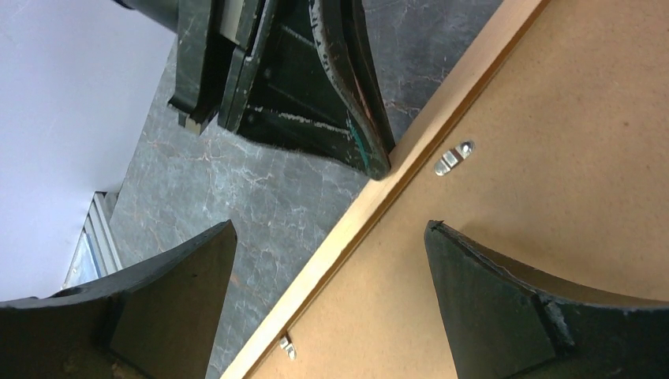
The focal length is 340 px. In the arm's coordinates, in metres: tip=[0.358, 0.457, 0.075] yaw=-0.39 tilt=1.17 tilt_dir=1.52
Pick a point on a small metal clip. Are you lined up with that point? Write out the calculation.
Small metal clip: pixel (458, 153)
Where the gripper would land if lowered straight down: (388, 232)
Error right in the image ≈ 0.043 m
Error up in the image ≈ 0.038 m
Image right, in the arm's axes = (cos(yaw), sin(yaw)) = (cos(-0.39), sin(-0.39)) = (0.925, -0.380)
Image up, in the arm's axes = (-sin(yaw), cos(yaw)) = (0.380, 0.925)
Move = error right × image right + error up × image up = 0.043 × (0.925, -0.380) + 0.038 × (0.380, 0.925) = (0.054, 0.019) m
Goal = tip + move = (0.358, 0.457) + (0.054, 0.019) = (0.412, 0.476) m
Length of the move = √(0.054² + 0.019²) = 0.057 m
Lined up (within 0.02 m)? 0.057 ≥ 0.02, so no
